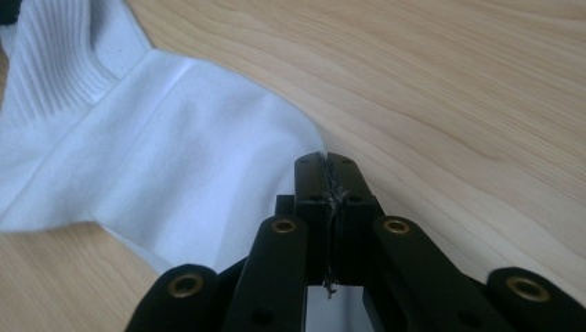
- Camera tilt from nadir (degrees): 20 degrees
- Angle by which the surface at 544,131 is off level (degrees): 0 degrees
